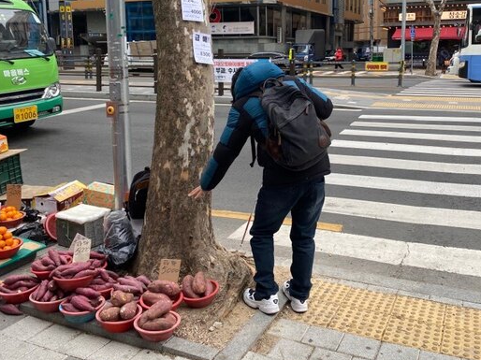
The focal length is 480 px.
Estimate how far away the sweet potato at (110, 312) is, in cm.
299.6
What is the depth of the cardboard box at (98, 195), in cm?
500.8
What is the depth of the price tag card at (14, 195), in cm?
497.3
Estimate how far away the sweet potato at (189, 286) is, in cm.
323.6
